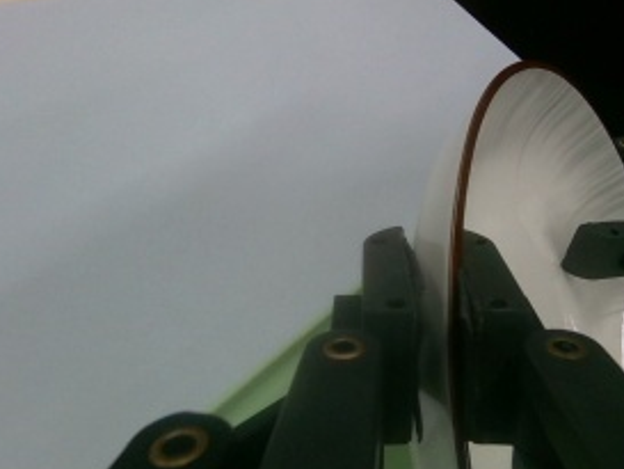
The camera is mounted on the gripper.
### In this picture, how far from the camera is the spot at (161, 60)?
11.6 in

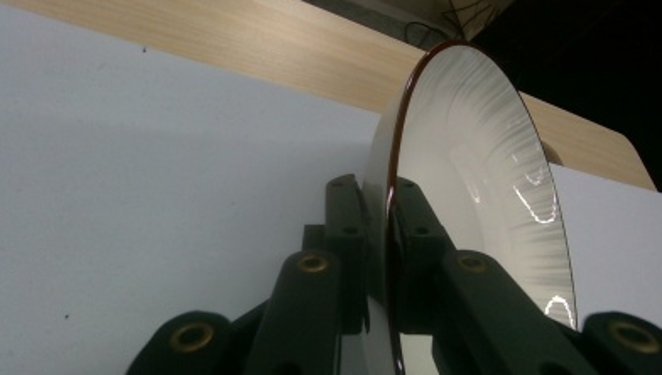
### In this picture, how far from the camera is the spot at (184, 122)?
6.0 in

